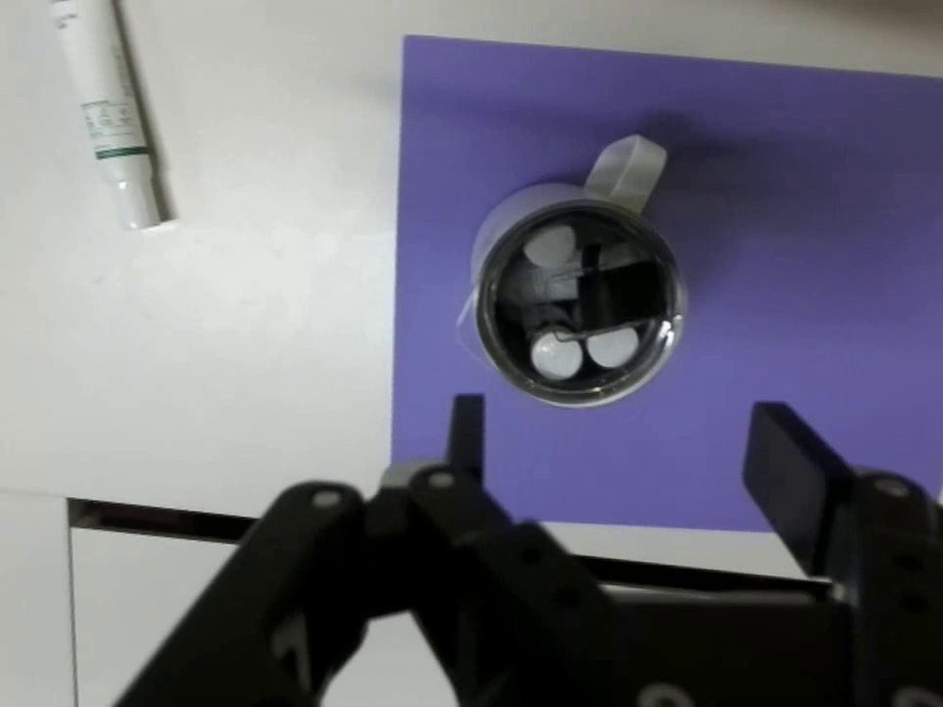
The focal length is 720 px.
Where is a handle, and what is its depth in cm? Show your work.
Location: (632, 168)
Edges: (611, 202), (643, 138)
Size in pixels = sqrt((643 - 611)**2 + (202 - 138)**2) = 72 px
Physical size ~ 2.8 cm
Distance = focal length * physical size / size in pixels = 720 * 2.8 / 72 = 28.0 cm
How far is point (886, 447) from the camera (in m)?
0.424
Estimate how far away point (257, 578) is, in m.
0.096
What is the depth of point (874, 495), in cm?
12.0
